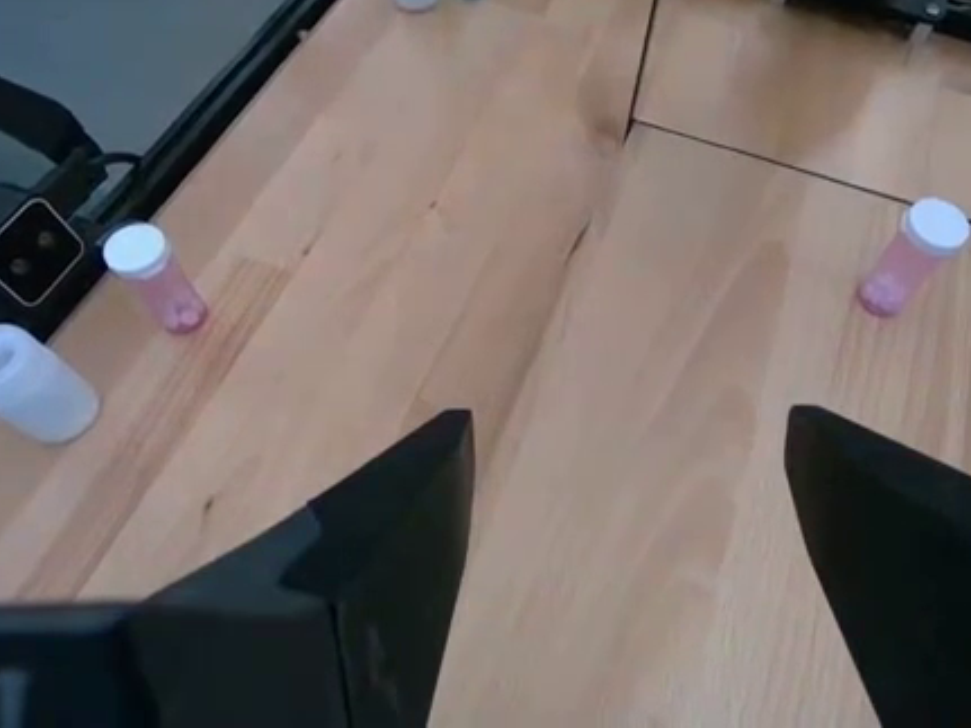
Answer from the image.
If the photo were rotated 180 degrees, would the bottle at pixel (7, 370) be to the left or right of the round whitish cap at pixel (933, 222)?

right

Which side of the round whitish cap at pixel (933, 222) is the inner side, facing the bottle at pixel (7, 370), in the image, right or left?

left

